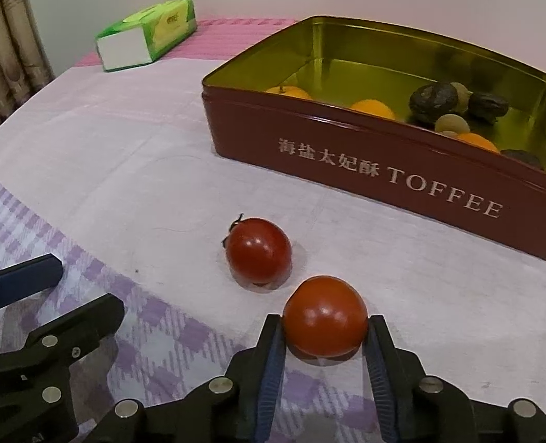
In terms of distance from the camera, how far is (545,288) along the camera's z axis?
114 millimetres

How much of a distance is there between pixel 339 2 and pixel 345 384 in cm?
44.1

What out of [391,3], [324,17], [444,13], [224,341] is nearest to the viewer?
[224,341]

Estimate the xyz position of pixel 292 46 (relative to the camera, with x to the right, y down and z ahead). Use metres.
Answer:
(0.011, -0.154, 0.250)

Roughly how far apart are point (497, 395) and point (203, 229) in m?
0.161

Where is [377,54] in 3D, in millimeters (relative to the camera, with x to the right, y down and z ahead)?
(93, -161, 262)

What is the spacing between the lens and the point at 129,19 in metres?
0.342

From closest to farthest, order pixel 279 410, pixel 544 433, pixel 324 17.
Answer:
pixel 544 433, pixel 279 410, pixel 324 17

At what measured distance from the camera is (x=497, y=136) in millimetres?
195

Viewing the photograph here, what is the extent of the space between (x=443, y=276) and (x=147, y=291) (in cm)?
14.2

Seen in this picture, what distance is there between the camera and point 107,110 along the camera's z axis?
0.288 metres

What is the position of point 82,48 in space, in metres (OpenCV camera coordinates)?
(-0.549, -0.479, 0.673)

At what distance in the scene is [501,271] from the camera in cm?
12.6

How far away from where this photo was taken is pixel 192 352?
12.4 centimetres

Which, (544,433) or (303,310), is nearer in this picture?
(544,433)

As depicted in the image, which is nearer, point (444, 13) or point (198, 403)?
point (198, 403)

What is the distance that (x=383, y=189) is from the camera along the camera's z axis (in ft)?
0.511

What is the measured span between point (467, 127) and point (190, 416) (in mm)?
209

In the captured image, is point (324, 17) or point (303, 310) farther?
point (324, 17)

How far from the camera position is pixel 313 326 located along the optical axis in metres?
0.102

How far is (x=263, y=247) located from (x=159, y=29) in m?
0.381

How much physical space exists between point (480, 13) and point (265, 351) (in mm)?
419

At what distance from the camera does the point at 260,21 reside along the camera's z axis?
1.357 ft
